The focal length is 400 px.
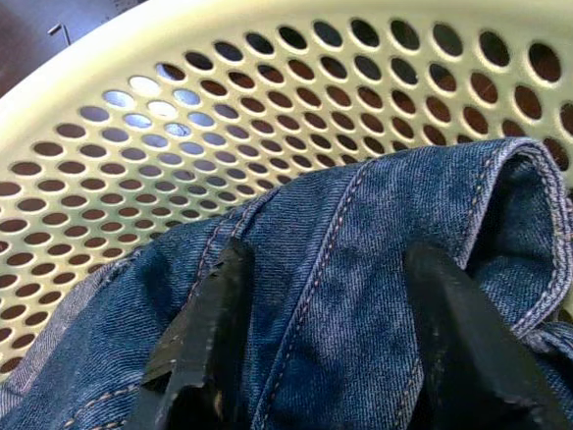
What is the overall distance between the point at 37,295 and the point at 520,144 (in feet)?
0.59

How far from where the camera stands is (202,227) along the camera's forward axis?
133mm

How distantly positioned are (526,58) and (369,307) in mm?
74

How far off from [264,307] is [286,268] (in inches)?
0.51

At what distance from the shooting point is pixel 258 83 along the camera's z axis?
136 millimetres

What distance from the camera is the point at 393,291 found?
108mm

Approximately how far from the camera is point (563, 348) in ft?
0.29

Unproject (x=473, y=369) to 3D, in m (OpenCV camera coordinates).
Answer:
(0.030, 0.025, 0.065)

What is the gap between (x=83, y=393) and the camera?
0.09 m

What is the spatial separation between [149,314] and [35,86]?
8.1 centimetres

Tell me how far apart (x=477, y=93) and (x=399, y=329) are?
7.4 centimetres

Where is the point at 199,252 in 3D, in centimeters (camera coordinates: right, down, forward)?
(-2.8, 1.2, 12.8)

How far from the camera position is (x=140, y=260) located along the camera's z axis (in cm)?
13.0

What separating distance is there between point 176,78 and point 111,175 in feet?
0.14

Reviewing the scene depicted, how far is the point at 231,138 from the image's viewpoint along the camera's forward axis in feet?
0.51

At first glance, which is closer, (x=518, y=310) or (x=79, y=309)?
(x=518, y=310)

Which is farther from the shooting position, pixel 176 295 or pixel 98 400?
pixel 176 295

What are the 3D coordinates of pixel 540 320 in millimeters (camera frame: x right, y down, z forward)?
(60, 25, 94)

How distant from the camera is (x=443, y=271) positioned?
0.291 ft

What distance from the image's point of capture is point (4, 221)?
5.69 inches

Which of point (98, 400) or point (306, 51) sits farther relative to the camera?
point (306, 51)
